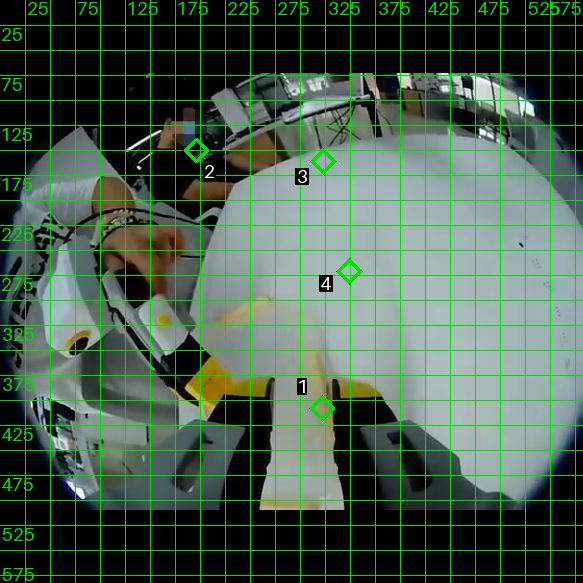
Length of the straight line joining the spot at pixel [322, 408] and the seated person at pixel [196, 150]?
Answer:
Approximately 116.1 cm.
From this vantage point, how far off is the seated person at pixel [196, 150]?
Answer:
Approximately 69.3 cm.
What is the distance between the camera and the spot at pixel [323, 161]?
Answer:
Approximately 40.6 cm.
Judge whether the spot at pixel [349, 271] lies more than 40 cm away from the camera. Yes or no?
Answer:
No.
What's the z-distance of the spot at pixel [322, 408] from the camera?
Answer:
Approximately 16.8 cm.
